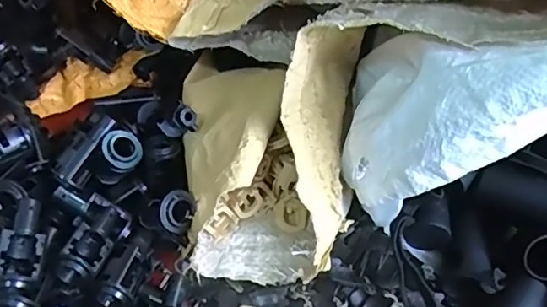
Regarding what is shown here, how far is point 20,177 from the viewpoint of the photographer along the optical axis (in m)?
0.353

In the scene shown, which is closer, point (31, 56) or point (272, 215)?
point (272, 215)

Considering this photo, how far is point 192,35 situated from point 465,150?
0.193 metres

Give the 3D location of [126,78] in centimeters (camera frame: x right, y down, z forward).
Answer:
(-12.7, -6.5, 44.6)

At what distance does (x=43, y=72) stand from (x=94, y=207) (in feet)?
0.499

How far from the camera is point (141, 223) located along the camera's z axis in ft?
1.124

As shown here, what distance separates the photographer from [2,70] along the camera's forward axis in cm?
40.4

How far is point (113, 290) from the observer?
0.308 metres

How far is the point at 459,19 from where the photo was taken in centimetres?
29.1

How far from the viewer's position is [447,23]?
0.289 metres

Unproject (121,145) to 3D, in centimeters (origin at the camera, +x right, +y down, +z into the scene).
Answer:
(-10.0, -0.5, 33.9)

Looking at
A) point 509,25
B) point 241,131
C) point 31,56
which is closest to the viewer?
point 509,25

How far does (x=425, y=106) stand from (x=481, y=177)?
0.101 meters

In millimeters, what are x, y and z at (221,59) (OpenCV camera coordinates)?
(-42, -75, 412)

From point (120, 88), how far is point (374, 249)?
253 millimetres

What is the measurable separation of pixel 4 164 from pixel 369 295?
25.8 centimetres

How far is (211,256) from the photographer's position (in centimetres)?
34.8

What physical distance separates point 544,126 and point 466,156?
4.1 cm

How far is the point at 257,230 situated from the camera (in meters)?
0.363

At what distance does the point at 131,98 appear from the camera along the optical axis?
416 mm

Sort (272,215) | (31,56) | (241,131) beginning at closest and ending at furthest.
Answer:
1. (241,131)
2. (272,215)
3. (31,56)

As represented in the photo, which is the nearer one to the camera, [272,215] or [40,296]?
[40,296]

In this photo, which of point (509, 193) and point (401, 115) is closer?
point (401, 115)
